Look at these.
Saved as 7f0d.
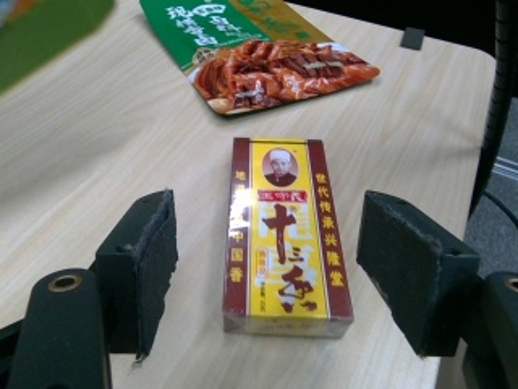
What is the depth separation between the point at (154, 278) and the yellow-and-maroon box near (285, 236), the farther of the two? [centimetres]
10.2
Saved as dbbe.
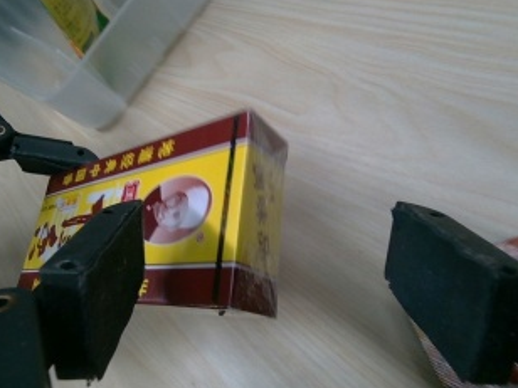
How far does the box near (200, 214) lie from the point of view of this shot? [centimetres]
10.7
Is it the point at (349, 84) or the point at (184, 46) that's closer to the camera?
point at (349, 84)
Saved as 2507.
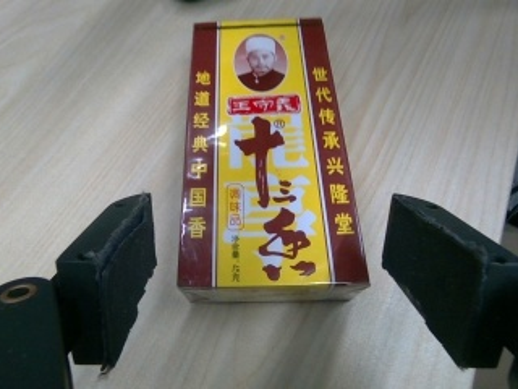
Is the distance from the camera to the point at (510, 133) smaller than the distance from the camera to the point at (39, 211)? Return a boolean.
false
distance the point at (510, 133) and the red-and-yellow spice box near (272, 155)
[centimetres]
11.5
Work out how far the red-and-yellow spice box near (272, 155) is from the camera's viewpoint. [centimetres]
12.6
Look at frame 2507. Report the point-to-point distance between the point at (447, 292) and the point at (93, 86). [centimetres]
17.3
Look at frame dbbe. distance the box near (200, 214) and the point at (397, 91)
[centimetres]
12.2
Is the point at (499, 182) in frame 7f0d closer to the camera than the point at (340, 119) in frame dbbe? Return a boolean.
false
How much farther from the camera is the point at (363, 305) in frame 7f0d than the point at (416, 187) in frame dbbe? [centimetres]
3.2
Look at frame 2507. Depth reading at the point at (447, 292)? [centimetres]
7.7
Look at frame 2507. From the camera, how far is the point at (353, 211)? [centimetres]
11.7
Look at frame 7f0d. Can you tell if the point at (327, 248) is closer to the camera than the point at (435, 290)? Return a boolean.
false
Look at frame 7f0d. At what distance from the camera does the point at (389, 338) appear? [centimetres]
17.7
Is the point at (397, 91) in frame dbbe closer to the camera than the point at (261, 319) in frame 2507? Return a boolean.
false
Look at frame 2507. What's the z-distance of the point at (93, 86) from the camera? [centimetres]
17.1
